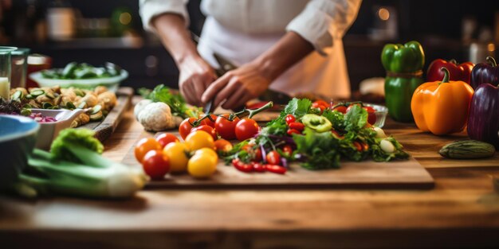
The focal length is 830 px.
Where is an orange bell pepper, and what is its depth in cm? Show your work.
Position in the image: (442, 105)
Edges: (416, 122), (470, 87)
Size in pixels = sqrt((470 - 416)^2 + (122 - 87)^2) = 64 px
True size: about 11.3 cm
Depth = focal length * true size / size in pixels = 830 * 11.3 / 64 = 146.5 cm
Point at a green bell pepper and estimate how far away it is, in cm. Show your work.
Position in the image: (402, 77)
Edges: (398, 120), (406, 43)
Size in pixels = sqrt((406 - 398)^2 + (120 - 43)^2) = 77 px
True size: about 14.7 cm
Depth = focal length * true size / size in pixels = 830 * 14.7 / 77 = 158.5 cm
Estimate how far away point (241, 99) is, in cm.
162.5
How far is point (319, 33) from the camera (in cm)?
169.1
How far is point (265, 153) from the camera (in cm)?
125.3
